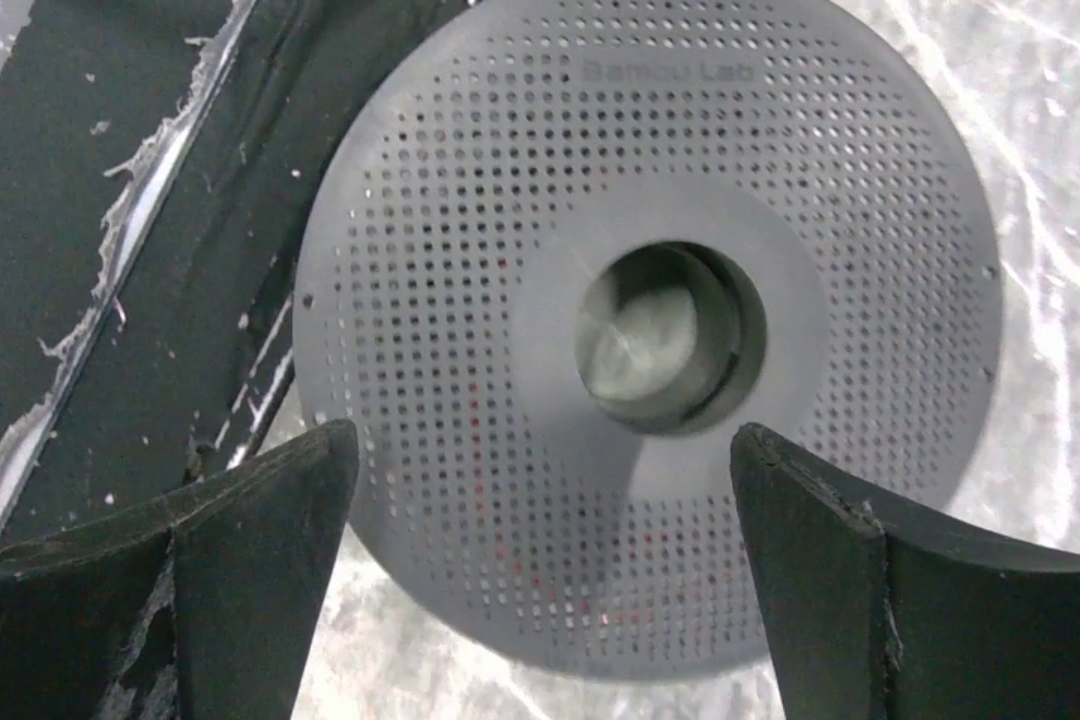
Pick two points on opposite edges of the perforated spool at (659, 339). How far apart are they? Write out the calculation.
Actual size ~ 19.4 cm
Opposite edges: (296, 339), (998, 339)
Size in pixels = 998 - 296 = 702 px
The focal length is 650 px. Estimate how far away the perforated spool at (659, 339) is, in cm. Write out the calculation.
Depth = focal length * actual size / size in pixels = 650 * 19.4 / 702 = 18.0 cm
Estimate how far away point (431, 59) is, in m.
0.158
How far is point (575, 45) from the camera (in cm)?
16.2
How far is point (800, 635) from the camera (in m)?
0.106
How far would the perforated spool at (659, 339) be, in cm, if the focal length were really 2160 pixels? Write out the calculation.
Depth = focal length * actual size / size in pixels = 2160 * 19.4 / 702 = 59.7 cm
